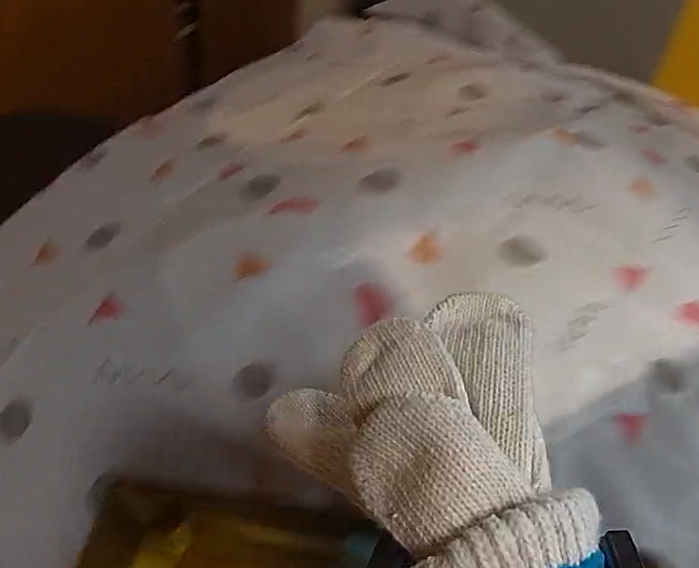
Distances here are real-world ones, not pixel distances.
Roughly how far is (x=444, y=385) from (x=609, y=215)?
1.221ft

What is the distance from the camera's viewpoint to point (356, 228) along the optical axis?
0.43 meters

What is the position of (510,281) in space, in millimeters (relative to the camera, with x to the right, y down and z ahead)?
(111, -3, 385)

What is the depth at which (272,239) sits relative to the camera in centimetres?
42.0

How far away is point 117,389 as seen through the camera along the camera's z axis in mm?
348

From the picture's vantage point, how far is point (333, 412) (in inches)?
5.25

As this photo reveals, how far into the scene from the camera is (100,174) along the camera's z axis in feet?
1.77

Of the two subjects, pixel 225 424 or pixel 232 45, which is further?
pixel 232 45

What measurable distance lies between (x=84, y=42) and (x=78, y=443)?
81.0 centimetres

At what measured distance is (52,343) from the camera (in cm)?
37.9

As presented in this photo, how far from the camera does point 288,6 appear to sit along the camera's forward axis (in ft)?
4.22

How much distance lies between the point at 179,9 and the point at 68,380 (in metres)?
0.91

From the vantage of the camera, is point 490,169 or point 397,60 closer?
point 490,169

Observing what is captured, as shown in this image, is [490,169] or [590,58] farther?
[590,58]

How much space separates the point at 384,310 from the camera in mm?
387

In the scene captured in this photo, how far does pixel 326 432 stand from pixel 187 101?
0.62m

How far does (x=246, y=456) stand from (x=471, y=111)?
423 millimetres

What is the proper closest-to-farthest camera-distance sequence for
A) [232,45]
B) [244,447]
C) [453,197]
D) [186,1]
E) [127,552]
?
[127,552], [244,447], [453,197], [186,1], [232,45]

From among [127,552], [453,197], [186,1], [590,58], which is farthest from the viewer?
[186,1]

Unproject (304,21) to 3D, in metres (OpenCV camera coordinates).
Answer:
(-0.147, -0.664, 1.349)

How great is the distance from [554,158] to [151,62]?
2.842 ft

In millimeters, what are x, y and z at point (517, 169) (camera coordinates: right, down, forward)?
(135, -99, 457)

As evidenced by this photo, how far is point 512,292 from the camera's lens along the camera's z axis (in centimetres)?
37.8
